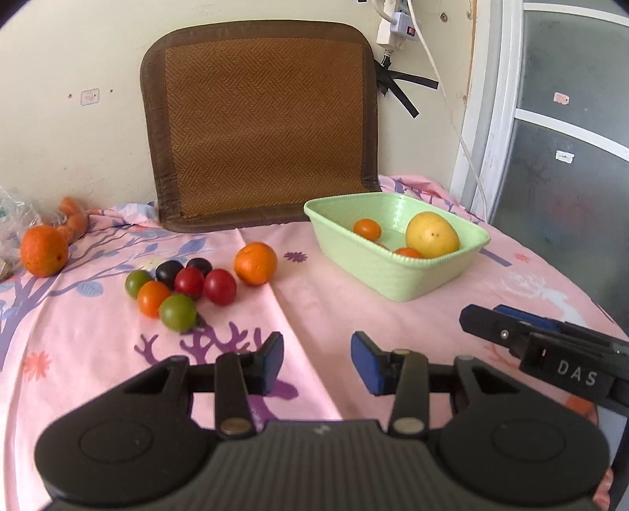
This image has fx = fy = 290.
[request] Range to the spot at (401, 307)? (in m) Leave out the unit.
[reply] 0.257
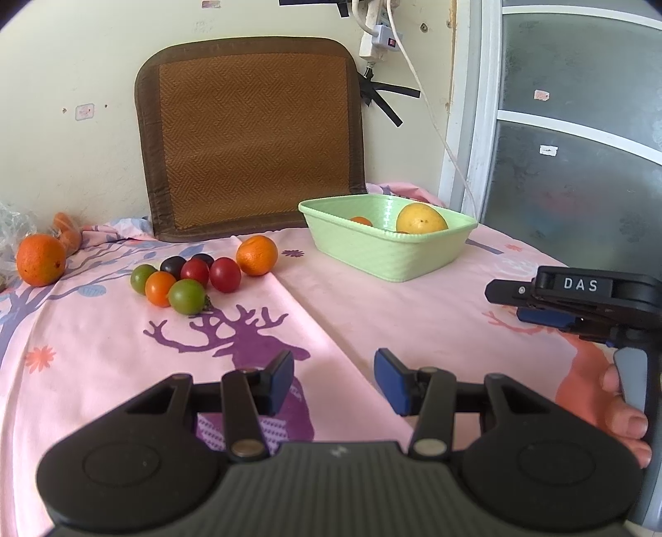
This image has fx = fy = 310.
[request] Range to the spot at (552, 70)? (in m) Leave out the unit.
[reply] 0.384
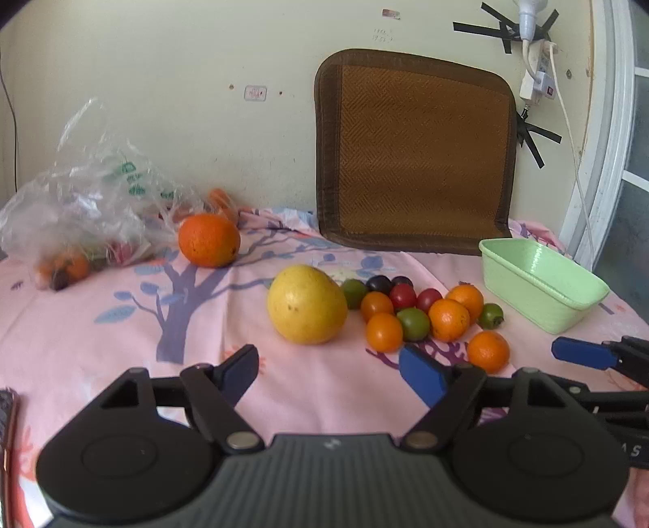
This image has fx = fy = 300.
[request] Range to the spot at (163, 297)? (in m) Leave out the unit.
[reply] 0.266
